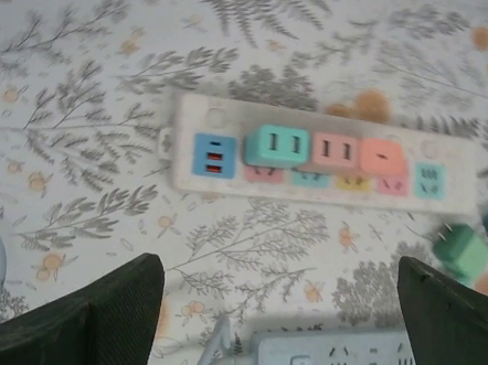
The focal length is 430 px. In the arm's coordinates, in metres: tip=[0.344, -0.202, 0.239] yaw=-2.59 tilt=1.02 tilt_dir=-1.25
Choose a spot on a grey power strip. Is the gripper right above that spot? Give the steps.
Grey power strip: at (295, 360)
Where the gripper would land: (186, 259)
Offset right in the picture ≈ 0.088 m
Offset up in the picture ≈ -0.084 m
Picture right, in the arm's axes = (cos(yaw), sin(yaw)) = (cos(-2.59), sin(-2.59)) = (-0.852, -0.524)
Picture up, in the arm's axes = (-sin(yaw), cos(yaw)) = (0.524, -0.852)
Move = offset right × picture right + offset up × picture up = 0.088 × (-0.852, -0.524) + (-0.084) × (0.524, -0.852) = (-0.119, 0.025) m
New position = tip + move = (0.344, -0.202) + (-0.119, 0.025) = (0.225, -0.177) m
Distance to move = √((-0.119)² + 0.025²) = 0.122 m
Lined up (within 0.02 m)? 0.122 ≥ 0.02, so no
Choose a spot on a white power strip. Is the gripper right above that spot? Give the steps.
White power strip: at (437, 183)
Where the gripper would land: (186, 259)
Offset right in the picture ≈ 0.235 m
Offset up in the picture ≈ 0.074 m
Picture right, in the arm's axes = (cos(yaw), sin(yaw)) = (cos(-2.59), sin(-2.59)) = (-0.852, -0.524)
Picture up, in the arm's axes = (-sin(yaw), cos(yaw)) = (0.524, -0.852)
Move = offset right × picture right + offset up × picture up = 0.235 × (-0.852, -0.524) + 0.074 × (0.524, -0.852) = (-0.161, -0.186) m
New position = tip + move = (0.344, -0.202) + (-0.161, -0.186) = (0.183, -0.388) m
Distance to move = √((-0.161)² + (-0.186)²) = 0.246 m
Lined up (within 0.02 m)? 0.246 ≥ 0.02, so no
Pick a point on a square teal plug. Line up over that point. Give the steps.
Square teal plug: at (462, 251)
Where the gripper would land: (186, 259)
Offset right in the picture ≈ 0.269 m
Offset up in the picture ≈ 0.007 m
Picture right, in the arm's axes = (cos(yaw), sin(yaw)) = (cos(-2.59), sin(-2.59)) = (-0.852, -0.524)
Picture up, in the arm's axes = (-sin(yaw), cos(yaw)) = (0.524, -0.852)
Move = offset right × picture right + offset up × picture up = 0.269 × (-0.852, -0.524) + 0.007 × (0.524, -0.852) = (-0.226, -0.147) m
New position = tip + move = (0.344, -0.202) + (-0.226, -0.147) = (0.118, -0.349) m
Distance to move = √((-0.226)² + (-0.147)²) = 0.270 m
Lined up already (within 0.02 m)? 0.270 ≥ 0.02, so no
